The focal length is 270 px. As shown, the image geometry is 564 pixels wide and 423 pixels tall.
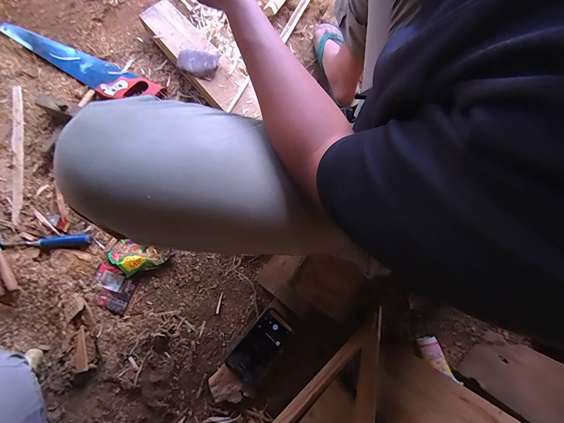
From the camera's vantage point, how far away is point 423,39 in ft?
0.503

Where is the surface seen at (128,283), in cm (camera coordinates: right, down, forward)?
(-34.9, 16.4, 62.3)

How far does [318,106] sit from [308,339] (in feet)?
1.546

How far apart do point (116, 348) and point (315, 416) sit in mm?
432

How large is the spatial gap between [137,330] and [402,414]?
1.760 ft

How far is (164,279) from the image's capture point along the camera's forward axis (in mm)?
634

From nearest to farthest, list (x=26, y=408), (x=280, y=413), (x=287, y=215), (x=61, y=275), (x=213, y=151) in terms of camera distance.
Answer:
(x=213, y=151) < (x=287, y=215) < (x=26, y=408) < (x=280, y=413) < (x=61, y=275)

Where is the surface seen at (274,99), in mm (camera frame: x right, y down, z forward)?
(-8, -122, 300)

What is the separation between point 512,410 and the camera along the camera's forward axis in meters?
0.473

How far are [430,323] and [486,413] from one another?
0.271m

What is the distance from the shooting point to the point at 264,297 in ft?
2.025

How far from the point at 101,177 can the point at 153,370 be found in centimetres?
52.7

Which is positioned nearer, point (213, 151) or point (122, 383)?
point (213, 151)

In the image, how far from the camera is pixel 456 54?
0.422ft

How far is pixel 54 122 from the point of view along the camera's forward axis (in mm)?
685

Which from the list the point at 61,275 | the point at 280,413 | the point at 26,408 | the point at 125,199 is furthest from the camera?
the point at 61,275

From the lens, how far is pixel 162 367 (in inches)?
23.24

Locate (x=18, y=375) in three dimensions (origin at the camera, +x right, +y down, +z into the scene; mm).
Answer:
(-437, 271, 456)

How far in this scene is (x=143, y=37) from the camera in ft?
2.437

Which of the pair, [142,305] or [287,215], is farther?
[142,305]

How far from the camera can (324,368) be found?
1.849ft

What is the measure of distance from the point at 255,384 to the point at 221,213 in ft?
1.461

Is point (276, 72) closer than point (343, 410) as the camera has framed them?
Yes
